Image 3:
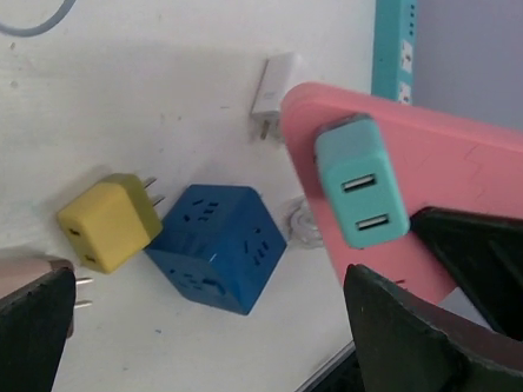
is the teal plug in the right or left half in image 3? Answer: right
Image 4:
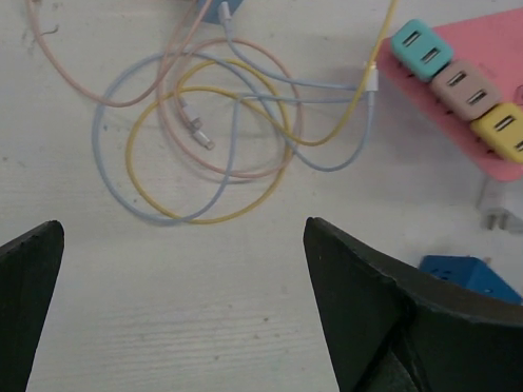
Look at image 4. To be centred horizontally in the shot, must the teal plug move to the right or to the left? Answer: left
